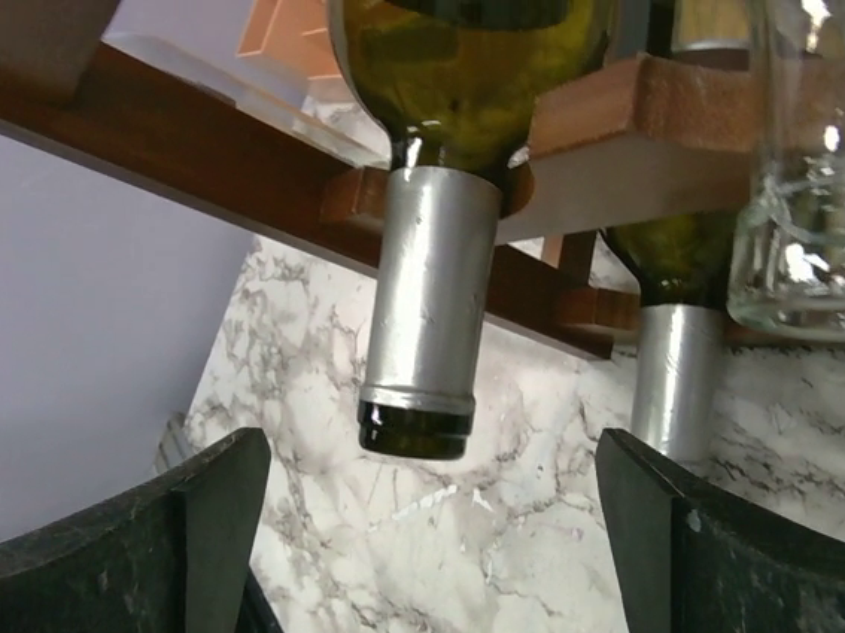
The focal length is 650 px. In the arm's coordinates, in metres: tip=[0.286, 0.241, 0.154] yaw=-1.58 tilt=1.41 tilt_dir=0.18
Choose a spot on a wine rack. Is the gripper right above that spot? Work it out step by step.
Wine rack: at (644, 133)
Spot straight below the gripper: (433, 443)
Offset right in the image ≈ 0.069 m
Offset up in the image ≈ 0.038 m
Image right, in the arm's axes = (cos(yaw), sin(yaw)) = (cos(-1.58), sin(-1.58)) = (-0.009, -1.000)
Image up, in the arm's axes = (-sin(yaw), cos(yaw)) = (1.000, -0.009)
Move = offset right × image right + offset up × image up = 0.069 × (-0.009, -1.000) + 0.038 × (1.000, -0.009) = (0.037, -0.069) m
Target = tip + move = (0.286, 0.241) + (0.037, -0.069) = (0.323, 0.172) m
Length of the move = √(0.037² + (-0.069)²) = 0.078 m
Lined up (within 0.02 m)? 0.078 ≥ 0.02, so no
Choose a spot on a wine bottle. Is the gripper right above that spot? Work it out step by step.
Wine bottle: at (450, 63)
Spot straight below the gripper: (433, 443)
Offset right in the image ≈ 0.033 m
Offset up in the image ≈ 0.075 m
Image right, in the arm's axes = (cos(yaw), sin(yaw)) = (cos(-1.58), sin(-1.58)) = (-0.009, -1.000)
Image up, in the arm's axes = (-sin(yaw), cos(yaw)) = (1.000, -0.009)
Move = offset right × image right + offset up × image up = 0.033 × (-0.009, -1.000) + 0.075 × (1.000, -0.009) = (0.075, -0.034) m
Target = tip + move = (0.286, 0.241) + (0.075, -0.034) = (0.361, 0.207) m
Length of the move = √(0.075² + (-0.034)²) = 0.082 m
Lined up (within 0.02 m)? 0.082 ≥ 0.02, so no
